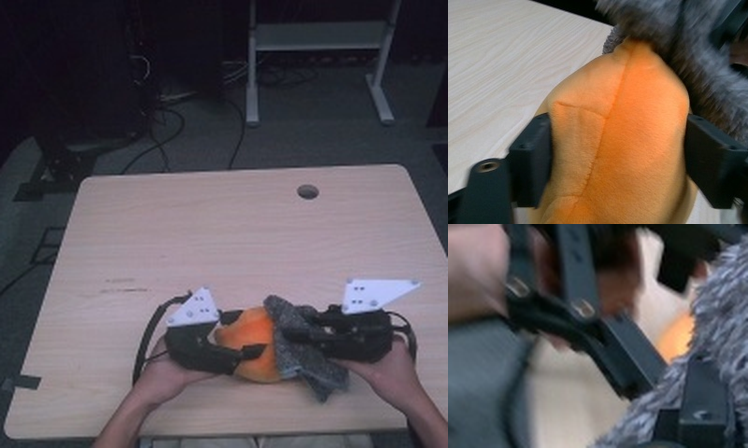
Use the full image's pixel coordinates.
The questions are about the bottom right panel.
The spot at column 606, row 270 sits 23.6 centimetres from the camera.
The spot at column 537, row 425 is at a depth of 33.1 centimetres.
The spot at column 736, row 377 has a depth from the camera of 8.0 centimetres.
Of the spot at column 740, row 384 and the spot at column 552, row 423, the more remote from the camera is the spot at column 552, row 423.
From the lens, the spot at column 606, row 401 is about 32.9 centimetres away.
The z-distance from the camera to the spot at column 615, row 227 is 20.9 centimetres.
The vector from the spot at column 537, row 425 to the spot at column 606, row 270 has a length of 13.9 centimetres.
